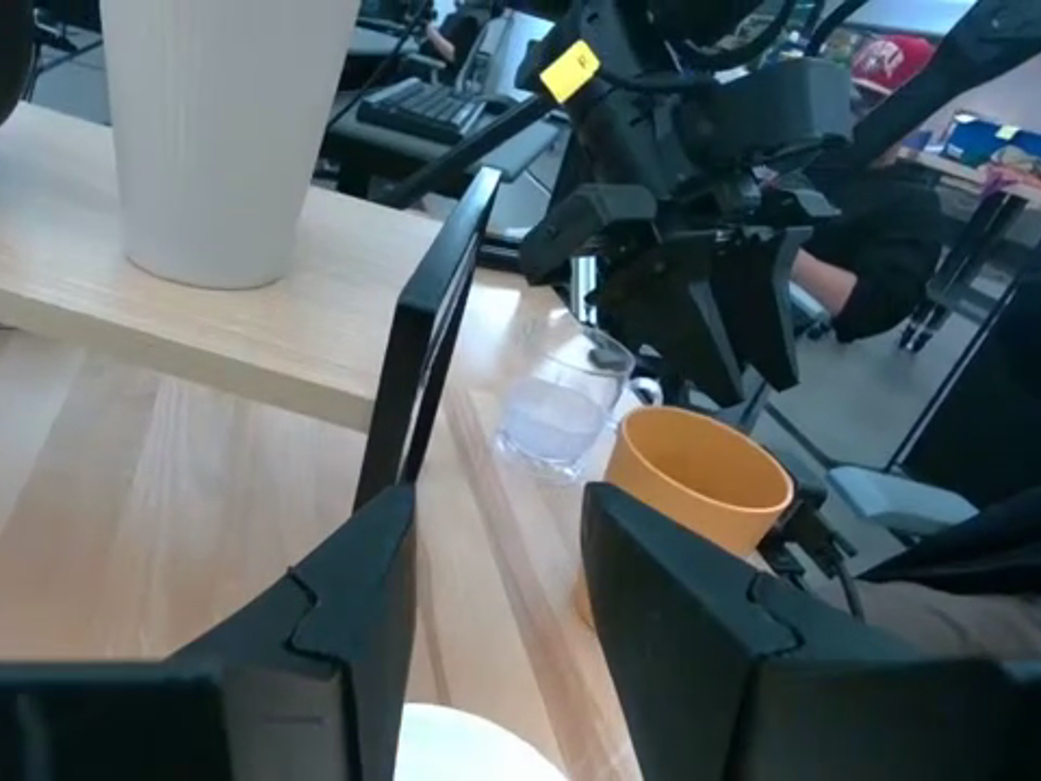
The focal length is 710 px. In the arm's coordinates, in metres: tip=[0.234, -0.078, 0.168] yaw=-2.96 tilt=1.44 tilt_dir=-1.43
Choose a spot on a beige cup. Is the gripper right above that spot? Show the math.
Beige cup: at (220, 131)
Spot straight below the gripper: below the picture
Error right in the picture ≈ -0.082 m
Error up in the picture ≈ 0.129 m
Picture right, in the arm's axes = (cos(yaw), sin(yaw)) = (cos(-2.96), sin(-2.96)) = (-0.984, -0.181)
Picture up, in the arm's axes = (-sin(yaw), cos(yaw)) = (0.181, -0.984)
Move = error right × picture right + error up × picture up = -0.082 × (-0.984, -0.181) + 0.129 × (0.181, -0.984) = (0.104, -0.112) m
Target = tip + move = (0.234, -0.078) + (0.104, -0.112) = (0.338, -0.190) m
Length of the move = √(0.104² + (-0.112)²) = 0.153 m
Lined up (within 0.02 m)? 0.153 ≥ 0.02, so no
